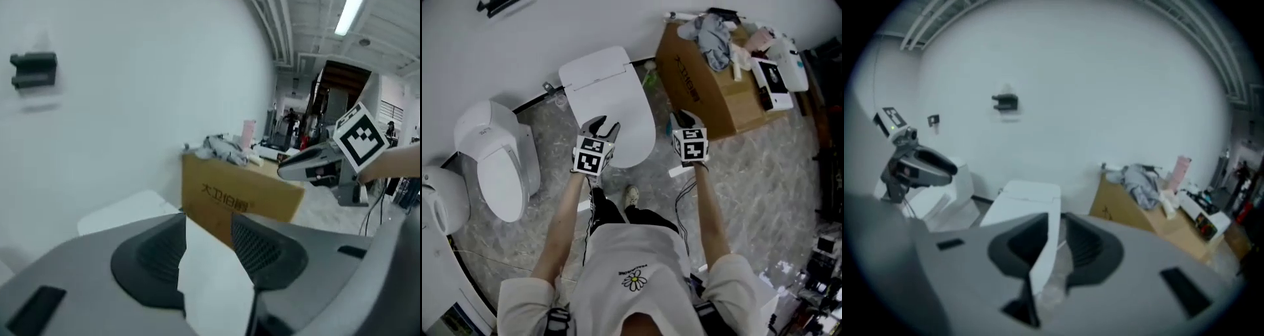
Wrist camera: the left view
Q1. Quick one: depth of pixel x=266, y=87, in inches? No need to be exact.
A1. It's 93 inches away.

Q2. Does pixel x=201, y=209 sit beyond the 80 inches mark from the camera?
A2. No.

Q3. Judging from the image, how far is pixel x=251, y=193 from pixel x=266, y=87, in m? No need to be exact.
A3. That's roughly 2.75 meters.

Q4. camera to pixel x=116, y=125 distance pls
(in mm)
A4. The depth is 489 millimeters.

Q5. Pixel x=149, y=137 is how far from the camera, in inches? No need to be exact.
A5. That's 26 inches.

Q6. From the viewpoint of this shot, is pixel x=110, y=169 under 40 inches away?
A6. Yes.

